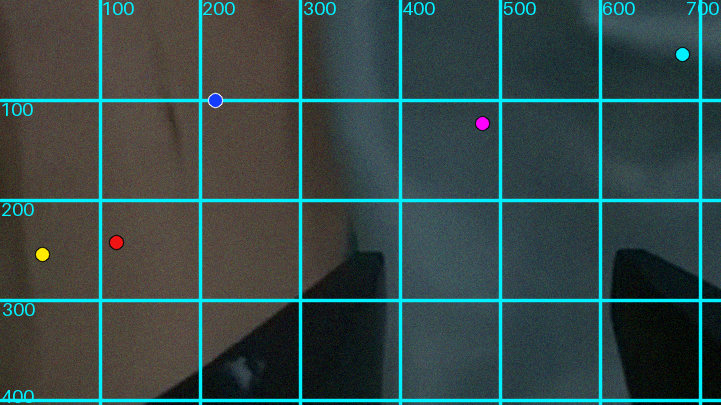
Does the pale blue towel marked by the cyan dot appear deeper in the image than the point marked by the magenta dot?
No
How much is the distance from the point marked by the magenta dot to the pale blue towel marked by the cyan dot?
4.3cm
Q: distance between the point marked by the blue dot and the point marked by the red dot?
3.9cm
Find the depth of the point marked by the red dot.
17.6cm
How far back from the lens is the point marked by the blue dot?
17.8cm
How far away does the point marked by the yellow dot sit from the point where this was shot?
17.9cm
